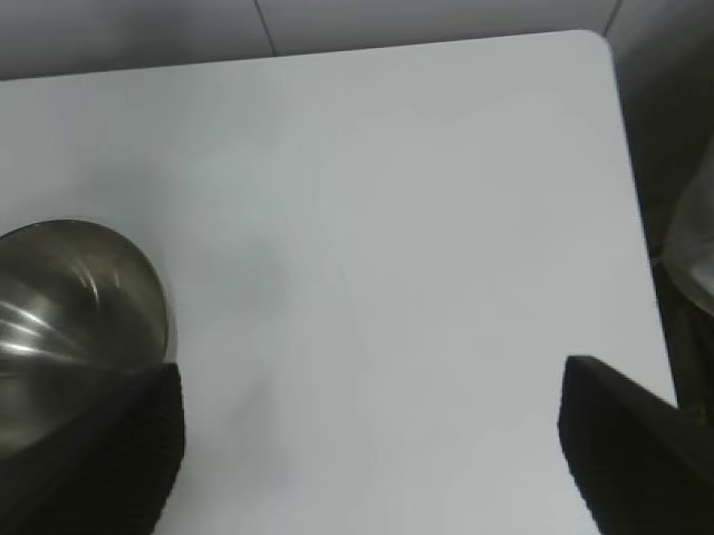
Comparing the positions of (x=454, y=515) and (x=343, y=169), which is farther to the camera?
(x=343, y=169)

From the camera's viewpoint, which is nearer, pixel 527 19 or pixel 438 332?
pixel 438 332

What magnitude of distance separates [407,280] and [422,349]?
6.4 cm

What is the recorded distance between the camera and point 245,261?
0.536 meters

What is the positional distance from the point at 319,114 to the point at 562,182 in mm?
245

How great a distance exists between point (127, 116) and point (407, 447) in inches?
17.01

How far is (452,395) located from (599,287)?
6.25 inches

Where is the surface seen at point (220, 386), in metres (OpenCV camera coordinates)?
(-0.122, 0.114, 0.498)

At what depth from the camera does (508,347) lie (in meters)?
0.488

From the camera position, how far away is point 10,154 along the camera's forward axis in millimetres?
598

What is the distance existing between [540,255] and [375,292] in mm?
151

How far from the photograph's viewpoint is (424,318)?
502 mm

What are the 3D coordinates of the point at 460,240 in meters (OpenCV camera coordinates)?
(0.091, -0.014, 0.523)

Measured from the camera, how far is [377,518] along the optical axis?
1.476ft

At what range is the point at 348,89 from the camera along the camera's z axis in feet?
1.922

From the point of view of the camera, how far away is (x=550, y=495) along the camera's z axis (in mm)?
446

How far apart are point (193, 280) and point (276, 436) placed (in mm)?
163

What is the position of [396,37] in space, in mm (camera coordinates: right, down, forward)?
(39, -238, 627)

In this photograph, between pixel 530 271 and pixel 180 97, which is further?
pixel 180 97

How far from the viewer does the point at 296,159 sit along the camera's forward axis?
1.854 ft

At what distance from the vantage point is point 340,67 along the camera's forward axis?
23.45 inches
